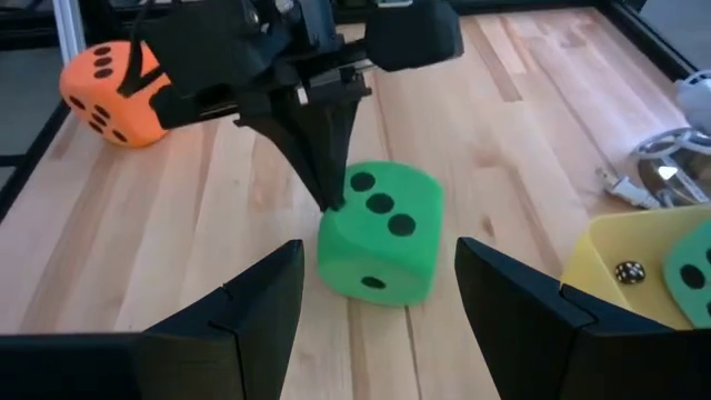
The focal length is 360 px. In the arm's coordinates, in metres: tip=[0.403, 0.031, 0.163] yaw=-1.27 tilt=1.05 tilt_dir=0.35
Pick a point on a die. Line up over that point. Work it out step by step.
Die: pixel (380, 235)
Spot straight below the gripper: (392, 390)
Error right in the image: about -0.002 m
Error up in the image: about 0.070 m
Image right, in the arm's axes = (cos(yaw), sin(yaw)) = (cos(-1.27), sin(-1.27)) = (0.296, -0.955)
Image up, in the arm's axes = (-sin(yaw), cos(yaw)) = (0.955, 0.296)
Move = error right * image right + error up * image up = -0.002 * (0.296, -0.955) + 0.070 * (0.955, 0.296) = (0.066, 0.023) m
New position = tip + move = (0.403, 0.031) + (0.066, 0.023) = (0.469, 0.054) m
Length of the move = sqrt(0.066^2 + 0.023^2) = 0.070 m
Lined up before moving (within 0.02 m)? 0.070 >= 0.02, so no
